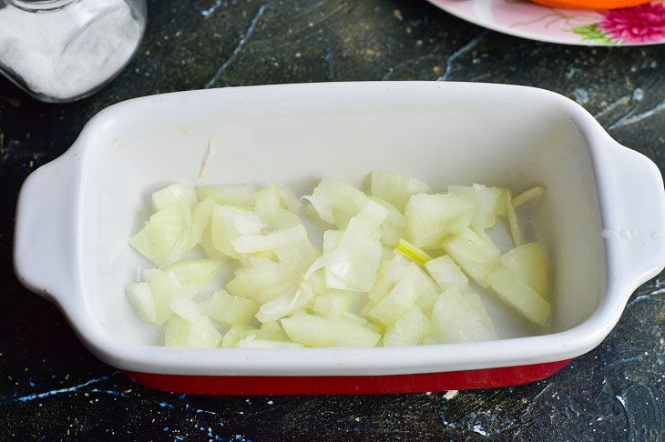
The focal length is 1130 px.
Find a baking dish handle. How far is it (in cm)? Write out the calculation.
Pixel: (48, 230)
Opposite edges: (45, 296), (56, 159)
Size in the image = √((56 − 45)² + (296 − 159)²) = 137 px
Actual size ≈ 4.4 cm
Depth = focal length × actual size ÷ size in the image = 1130 × 4.4 ÷ 137 = 36.3 cm
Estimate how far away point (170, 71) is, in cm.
47.1
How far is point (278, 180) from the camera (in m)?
0.421
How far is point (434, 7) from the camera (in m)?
0.483
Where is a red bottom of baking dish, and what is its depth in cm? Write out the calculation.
Pixel: (349, 381)
Opposite edges: (134, 381), (567, 359)
Size in the image = √((567 − 134)² + (381 − 359)²) = 434 px
Actual size ≈ 14.1 cm
Depth = focal length × actual size ÷ size in the image = 1130 × 14.1 ÷ 434 = 36.7 cm
